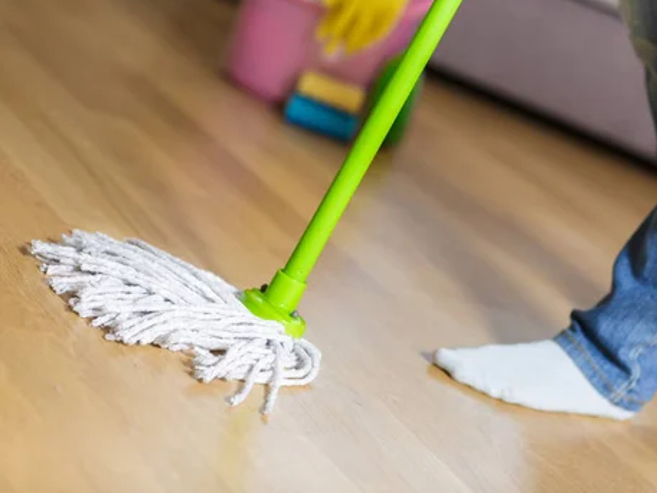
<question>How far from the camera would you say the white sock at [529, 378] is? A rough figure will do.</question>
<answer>1.9 metres</answer>
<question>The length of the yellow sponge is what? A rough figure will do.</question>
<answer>0.1 metres</answer>
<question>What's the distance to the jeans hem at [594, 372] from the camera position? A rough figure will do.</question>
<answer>2.0 metres</answer>
